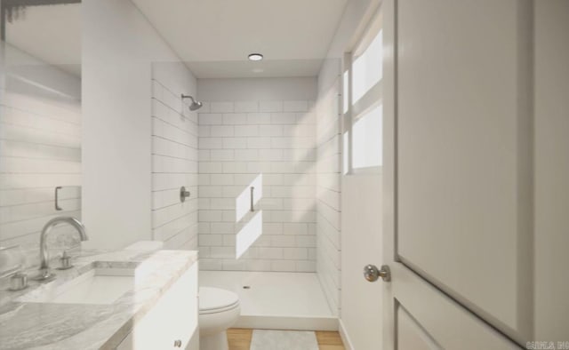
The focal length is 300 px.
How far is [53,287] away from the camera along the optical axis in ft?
3.51

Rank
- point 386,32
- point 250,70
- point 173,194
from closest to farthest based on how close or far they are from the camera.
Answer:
1. point 386,32
2. point 173,194
3. point 250,70

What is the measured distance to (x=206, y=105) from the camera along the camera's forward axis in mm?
2875

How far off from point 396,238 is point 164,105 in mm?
2093

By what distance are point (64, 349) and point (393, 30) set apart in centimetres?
113

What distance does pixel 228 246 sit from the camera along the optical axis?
2867 mm

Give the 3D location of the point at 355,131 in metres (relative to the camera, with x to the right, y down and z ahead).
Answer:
(0.46, -0.29, 1.95)

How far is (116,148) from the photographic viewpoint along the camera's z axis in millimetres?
1732

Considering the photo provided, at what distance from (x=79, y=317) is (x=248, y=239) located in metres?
2.09

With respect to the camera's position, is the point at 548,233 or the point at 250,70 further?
the point at 250,70

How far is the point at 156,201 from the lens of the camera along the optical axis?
7.07 ft

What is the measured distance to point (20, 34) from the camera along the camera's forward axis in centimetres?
112

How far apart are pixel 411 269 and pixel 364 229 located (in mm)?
830

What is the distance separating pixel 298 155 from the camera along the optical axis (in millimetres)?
2990

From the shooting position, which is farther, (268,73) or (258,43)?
(268,73)

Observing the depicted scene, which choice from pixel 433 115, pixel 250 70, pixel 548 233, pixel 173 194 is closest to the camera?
pixel 548 233

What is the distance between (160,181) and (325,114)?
4.82ft

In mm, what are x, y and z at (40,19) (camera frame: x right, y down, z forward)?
(-994, -636, 1211)

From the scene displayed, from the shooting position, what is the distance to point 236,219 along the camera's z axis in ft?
9.46

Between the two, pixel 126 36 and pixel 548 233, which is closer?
pixel 548 233

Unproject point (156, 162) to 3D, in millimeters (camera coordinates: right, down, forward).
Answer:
(-938, -95, 2186)

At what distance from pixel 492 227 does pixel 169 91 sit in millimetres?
2475

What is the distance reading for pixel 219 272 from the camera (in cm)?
287
